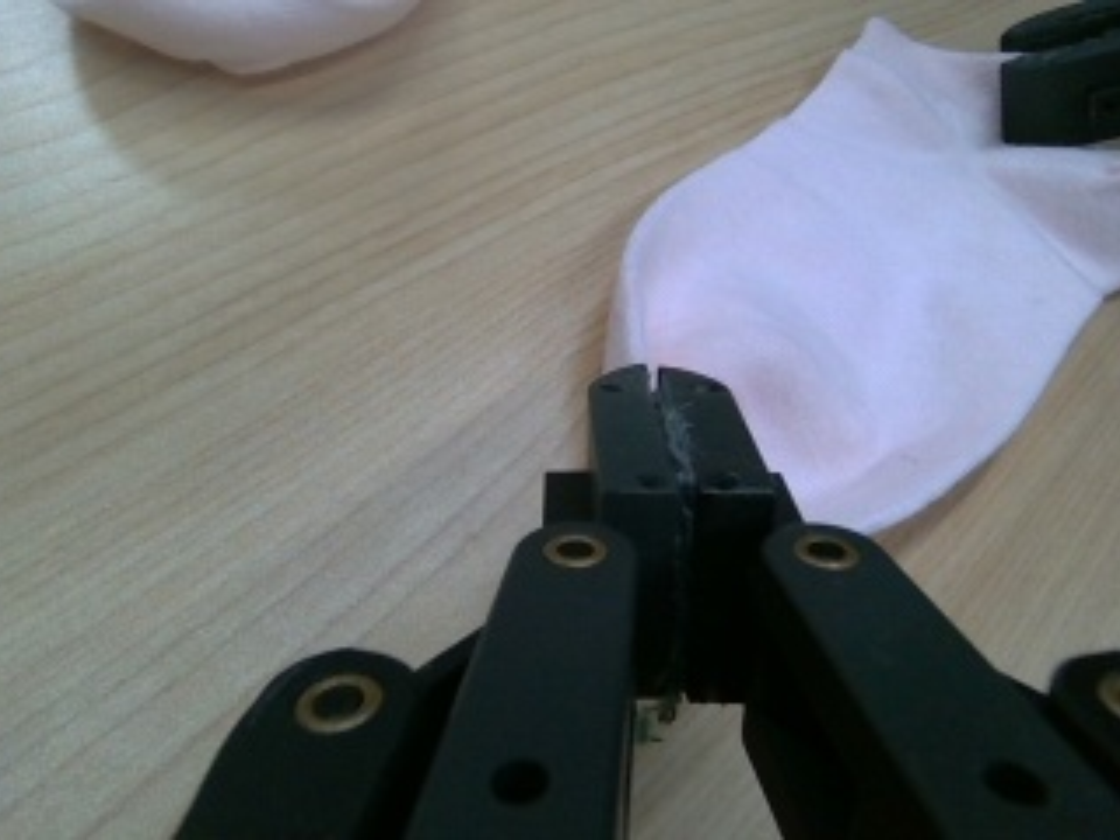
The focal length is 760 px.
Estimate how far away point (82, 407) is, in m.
0.105
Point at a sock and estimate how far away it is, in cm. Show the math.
Location: (873, 271)
Edges: (763, 130), (1041, 391)
Size in pixels = sqrt((1041 - 763)**2 + (391 - 130)**2) = 381 px
Real size ~ 8.1 cm
Distance from the camera = focal length * real size / size in pixels = 760 * 8.1 / 381 = 16.2 cm
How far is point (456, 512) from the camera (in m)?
0.110
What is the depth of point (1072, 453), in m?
0.149
